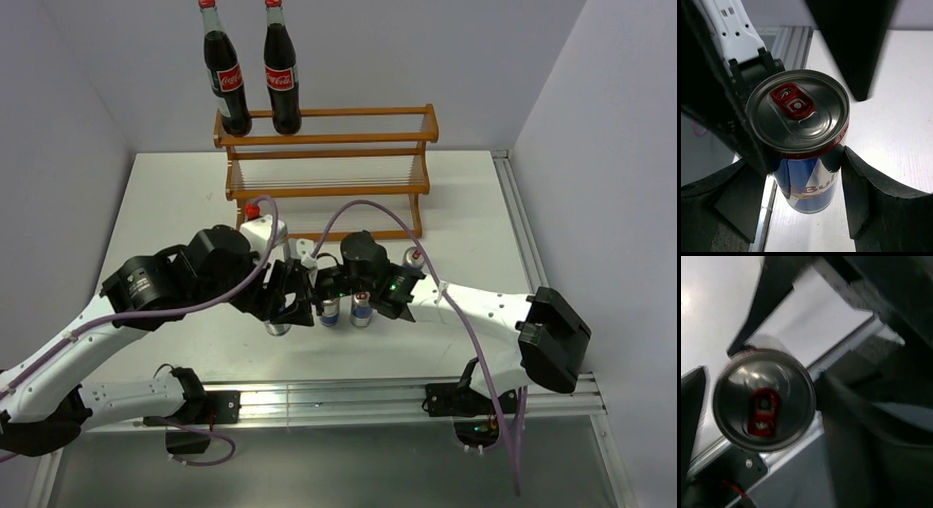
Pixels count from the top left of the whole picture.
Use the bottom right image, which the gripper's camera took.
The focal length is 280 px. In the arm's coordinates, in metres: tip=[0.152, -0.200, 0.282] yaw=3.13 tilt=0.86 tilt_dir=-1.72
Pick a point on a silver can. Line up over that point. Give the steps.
Silver can: pixel (763, 399)
Where the gripper would land: (762, 376)
Error right in the image ≈ 0.000 m
Error up in the image ≈ -0.010 m
Image right, in the arm's axes = (cos(yaw), sin(yaw)) = (cos(3.13), sin(3.13)) = (-1.000, 0.012)
Image up, in the arm's axes = (-sin(yaw), cos(yaw)) = (-0.012, -1.000)
Move = error right * image right + error up * image up = 0.000 * (-1.000, 0.012) + (-0.010) * (-0.012, -1.000) = (0.000, 0.010) m
Goal = tip + move = (0.152, -0.200) + (0.000, 0.010) = (0.152, -0.190) m
Distance to move = sqrt(0.000^2 + 0.010^2) = 0.010 m
Lined up already (within 0.02 m)? 0.010 < 0.02, so yes
